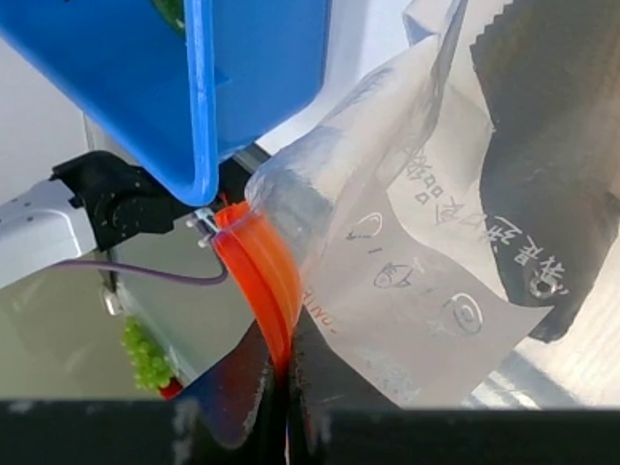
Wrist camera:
The point at 317,82 appears at a camera distance of 44.7 centimetres.
Of the point at 178,8 and the point at 585,63, the one sitting further away is the point at 178,8.
Measured from the camera, the point at 67,47 is 54.6 centimetres away.
Measured in 3D, the distance from the point at 195,299 to the point at 178,127 is 39.2 centimetres.
